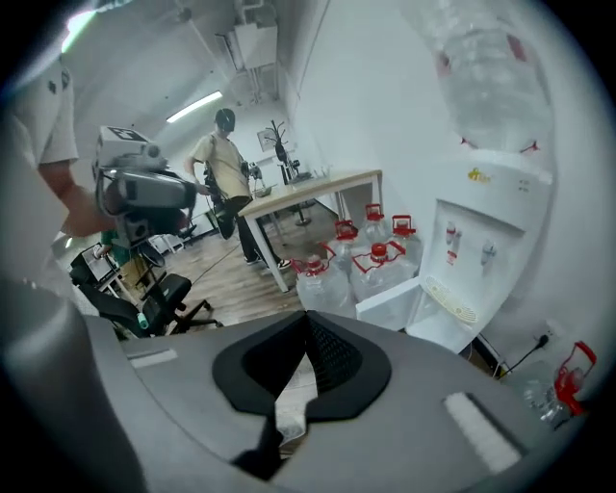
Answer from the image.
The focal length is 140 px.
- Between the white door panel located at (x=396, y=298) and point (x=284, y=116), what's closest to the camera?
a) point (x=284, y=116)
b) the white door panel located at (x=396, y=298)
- b
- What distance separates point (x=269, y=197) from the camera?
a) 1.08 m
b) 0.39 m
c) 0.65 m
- a
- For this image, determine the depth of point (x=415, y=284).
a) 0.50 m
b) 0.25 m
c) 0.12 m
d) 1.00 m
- a
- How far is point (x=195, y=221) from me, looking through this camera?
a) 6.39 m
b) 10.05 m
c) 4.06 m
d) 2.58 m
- c
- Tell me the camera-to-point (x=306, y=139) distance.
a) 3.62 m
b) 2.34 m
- b
